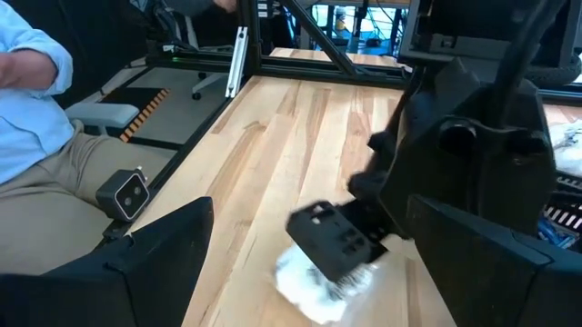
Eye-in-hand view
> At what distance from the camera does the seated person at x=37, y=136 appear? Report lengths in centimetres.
66.0
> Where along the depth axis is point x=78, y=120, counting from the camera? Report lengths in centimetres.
85.8
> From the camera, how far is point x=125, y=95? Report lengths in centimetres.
244.3
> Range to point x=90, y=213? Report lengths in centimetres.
66.2
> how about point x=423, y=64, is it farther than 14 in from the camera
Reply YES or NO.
NO
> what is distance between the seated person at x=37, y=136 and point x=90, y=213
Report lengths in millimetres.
210
